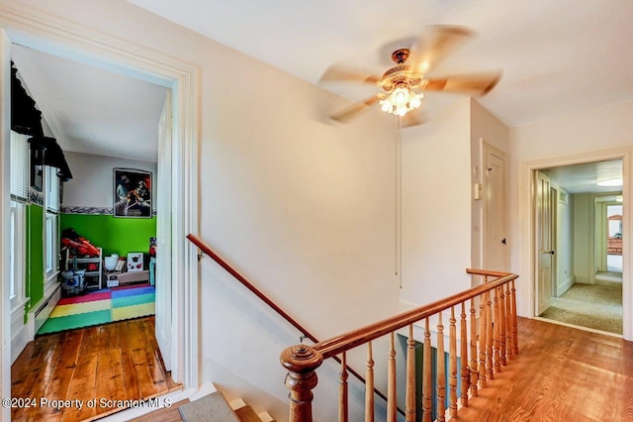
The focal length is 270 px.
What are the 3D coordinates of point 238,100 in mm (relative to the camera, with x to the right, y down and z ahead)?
(-629, -894, 2223)

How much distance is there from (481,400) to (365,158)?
7.83 feet

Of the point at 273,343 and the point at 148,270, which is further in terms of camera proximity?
the point at 148,270

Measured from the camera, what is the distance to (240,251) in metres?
2.20

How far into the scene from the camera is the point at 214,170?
2074 millimetres

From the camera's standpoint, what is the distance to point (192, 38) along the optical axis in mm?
2004

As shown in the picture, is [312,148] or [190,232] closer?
[190,232]

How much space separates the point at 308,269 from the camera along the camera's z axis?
104 inches

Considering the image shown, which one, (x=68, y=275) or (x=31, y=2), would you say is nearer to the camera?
(x=31, y=2)

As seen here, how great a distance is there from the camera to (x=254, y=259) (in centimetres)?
228

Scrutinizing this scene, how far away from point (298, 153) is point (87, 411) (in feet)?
7.80

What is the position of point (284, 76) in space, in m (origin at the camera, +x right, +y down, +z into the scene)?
(-0.30, -1.23, 2.52)

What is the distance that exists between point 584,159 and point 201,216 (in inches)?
163

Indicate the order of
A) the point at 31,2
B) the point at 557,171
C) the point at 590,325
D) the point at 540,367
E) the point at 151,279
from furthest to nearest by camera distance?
1. the point at 151,279
2. the point at 557,171
3. the point at 590,325
4. the point at 540,367
5. the point at 31,2

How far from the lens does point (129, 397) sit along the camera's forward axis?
1.87m

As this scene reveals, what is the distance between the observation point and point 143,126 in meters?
3.88

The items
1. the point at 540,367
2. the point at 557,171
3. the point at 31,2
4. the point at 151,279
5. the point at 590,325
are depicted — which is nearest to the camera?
the point at 31,2

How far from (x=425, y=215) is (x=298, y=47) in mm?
2264

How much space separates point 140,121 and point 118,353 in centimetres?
284

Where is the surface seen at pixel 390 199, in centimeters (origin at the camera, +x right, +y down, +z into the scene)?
(93, -14, 345)

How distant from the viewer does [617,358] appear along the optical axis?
247 cm

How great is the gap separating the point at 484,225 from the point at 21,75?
4.83 m

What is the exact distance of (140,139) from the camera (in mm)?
4473
